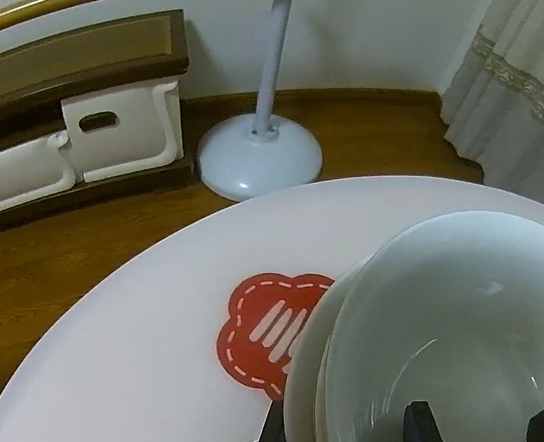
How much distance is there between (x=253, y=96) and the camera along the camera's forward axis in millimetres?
1227

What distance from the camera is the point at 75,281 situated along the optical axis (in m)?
0.864

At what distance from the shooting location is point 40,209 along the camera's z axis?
894 millimetres

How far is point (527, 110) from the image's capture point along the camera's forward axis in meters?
0.964

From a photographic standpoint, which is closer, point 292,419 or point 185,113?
point 292,419

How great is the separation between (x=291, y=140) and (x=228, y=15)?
39.9 cm

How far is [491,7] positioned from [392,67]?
40.4 centimetres

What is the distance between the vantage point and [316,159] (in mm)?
1084

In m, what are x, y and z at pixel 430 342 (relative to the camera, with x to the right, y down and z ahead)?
(0.059, 0.044, 0.138)

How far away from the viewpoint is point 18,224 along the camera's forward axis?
0.932m

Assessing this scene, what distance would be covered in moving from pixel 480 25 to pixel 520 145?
47.6cm

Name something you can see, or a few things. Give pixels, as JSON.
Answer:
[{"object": "round white counter", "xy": [117, 410]}]

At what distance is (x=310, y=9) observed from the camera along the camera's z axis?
1.056 meters

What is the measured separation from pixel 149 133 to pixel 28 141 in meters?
0.273

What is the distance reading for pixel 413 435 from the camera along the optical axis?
89 mm

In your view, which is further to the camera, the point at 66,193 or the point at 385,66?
the point at 385,66

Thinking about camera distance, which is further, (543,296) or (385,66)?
(385,66)

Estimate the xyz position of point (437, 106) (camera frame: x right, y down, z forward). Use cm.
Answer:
(60.3, -46.0, 142.5)
